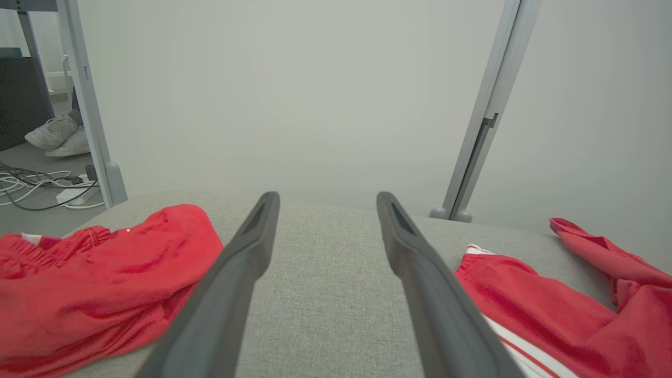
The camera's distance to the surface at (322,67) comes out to 58.8 centimetres.
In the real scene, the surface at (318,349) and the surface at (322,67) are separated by 55.4 centimetres, point to point.
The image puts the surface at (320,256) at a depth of 29.2 centimetres.
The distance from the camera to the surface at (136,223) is 33.2 centimetres.
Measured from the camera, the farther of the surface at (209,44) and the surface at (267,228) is the surface at (209,44).
